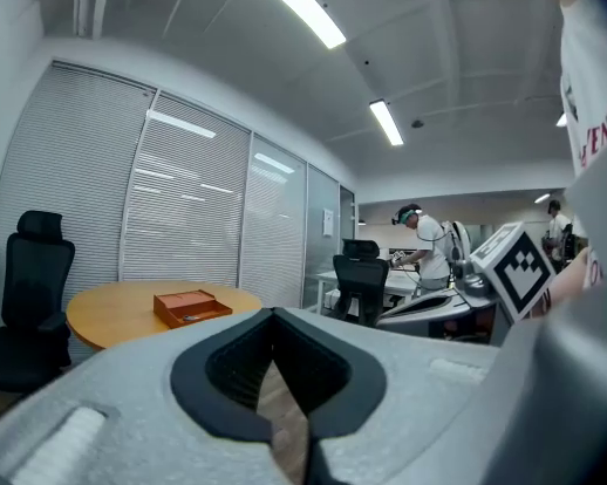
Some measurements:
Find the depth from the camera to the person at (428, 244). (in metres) 1.63 meters
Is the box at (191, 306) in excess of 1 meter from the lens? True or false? false
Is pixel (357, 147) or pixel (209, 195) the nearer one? pixel (209, 195)
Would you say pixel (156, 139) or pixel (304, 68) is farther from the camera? pixel (304, 68)
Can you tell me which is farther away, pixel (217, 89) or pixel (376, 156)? pixel (376, 156)
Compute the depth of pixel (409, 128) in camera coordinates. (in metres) 3.10 meters
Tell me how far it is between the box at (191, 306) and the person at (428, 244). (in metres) 2.00 meters
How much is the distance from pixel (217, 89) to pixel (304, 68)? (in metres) 1.34 meters
